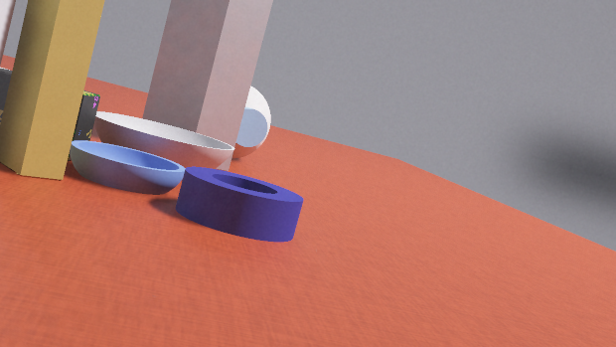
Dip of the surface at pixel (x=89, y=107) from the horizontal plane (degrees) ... 90
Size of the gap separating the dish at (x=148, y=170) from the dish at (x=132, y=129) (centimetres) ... 0.8
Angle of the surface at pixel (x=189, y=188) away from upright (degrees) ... 0
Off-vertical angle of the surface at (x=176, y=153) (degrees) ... 31
